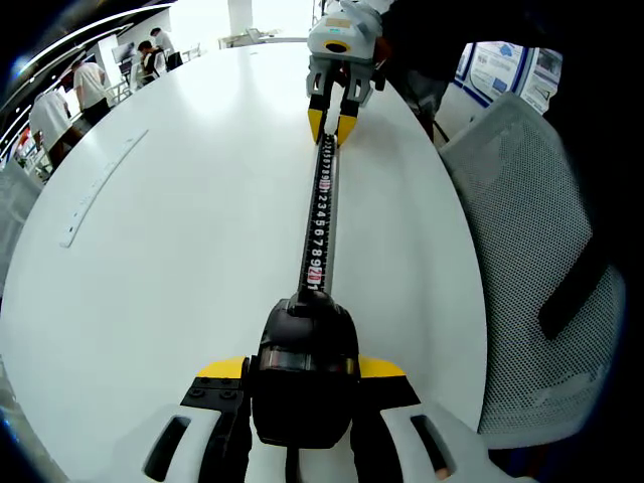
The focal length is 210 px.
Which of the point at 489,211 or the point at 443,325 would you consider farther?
the point at 489,211

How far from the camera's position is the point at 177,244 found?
18.6 cm

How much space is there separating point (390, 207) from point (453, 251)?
0.288ft

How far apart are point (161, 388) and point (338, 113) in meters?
0.459

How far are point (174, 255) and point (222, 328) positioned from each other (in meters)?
0.091

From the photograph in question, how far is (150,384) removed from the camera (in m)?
0.123

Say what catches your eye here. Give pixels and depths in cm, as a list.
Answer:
- case (304,368): 6.9 cm

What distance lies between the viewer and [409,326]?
6.40 inches

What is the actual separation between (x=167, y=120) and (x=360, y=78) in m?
0.415

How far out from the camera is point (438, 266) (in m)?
0.190

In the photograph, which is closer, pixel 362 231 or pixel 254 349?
pixel 254 349

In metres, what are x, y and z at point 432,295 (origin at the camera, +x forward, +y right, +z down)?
(0.176, 0.116, 0.037)

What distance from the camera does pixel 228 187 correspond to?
0.728 feet

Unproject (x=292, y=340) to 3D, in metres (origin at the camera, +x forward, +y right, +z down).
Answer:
(0.079, -0.007, 0.033)

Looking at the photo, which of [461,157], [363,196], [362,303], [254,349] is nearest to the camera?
[254,349]

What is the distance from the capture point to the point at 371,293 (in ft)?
0.574

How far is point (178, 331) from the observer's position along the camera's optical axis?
0.149m

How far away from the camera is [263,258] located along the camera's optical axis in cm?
18.5
